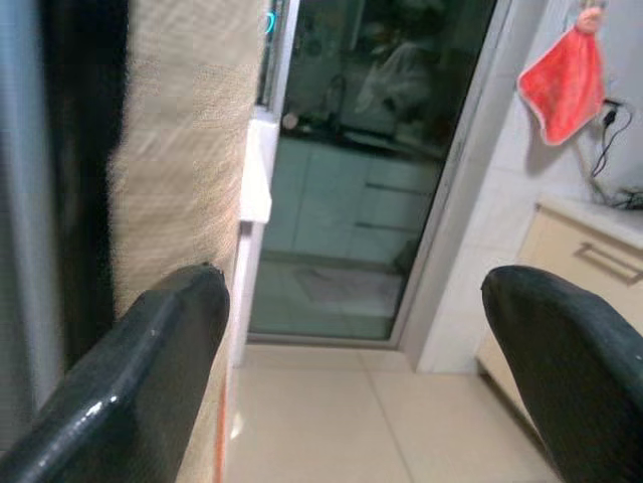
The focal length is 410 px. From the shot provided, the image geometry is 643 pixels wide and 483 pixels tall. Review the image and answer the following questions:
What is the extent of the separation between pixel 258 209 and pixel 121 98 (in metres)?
0.560

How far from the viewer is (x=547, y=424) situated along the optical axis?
0.075m

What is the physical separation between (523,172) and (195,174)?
1.180 metres

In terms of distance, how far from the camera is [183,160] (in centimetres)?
9.1

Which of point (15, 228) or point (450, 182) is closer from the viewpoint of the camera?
point (15, 228)

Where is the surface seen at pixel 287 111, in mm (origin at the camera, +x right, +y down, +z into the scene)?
(-97, -351, 1093)

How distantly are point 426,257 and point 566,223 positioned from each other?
39.3 cm

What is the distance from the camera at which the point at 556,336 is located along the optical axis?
0.239 feet

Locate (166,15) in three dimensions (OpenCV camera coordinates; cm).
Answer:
(-3.0, -4.3, 7.6)

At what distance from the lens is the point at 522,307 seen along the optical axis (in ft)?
0.273

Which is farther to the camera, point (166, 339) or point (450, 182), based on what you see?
point (450, 182)

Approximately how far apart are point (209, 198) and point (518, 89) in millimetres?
1132

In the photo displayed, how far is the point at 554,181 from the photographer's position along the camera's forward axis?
1127mm

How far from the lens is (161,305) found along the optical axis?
0.237 feet

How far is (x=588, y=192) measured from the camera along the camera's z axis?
114.4 cm

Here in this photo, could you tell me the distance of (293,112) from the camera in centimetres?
109.9

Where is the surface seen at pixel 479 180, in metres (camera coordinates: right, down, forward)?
(0.430, -0.169, 1.121)

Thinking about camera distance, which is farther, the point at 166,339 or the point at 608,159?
the point at 608,159

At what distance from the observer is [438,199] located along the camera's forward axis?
3.982 ft

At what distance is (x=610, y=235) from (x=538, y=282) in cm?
110.6

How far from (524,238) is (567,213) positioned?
142mm
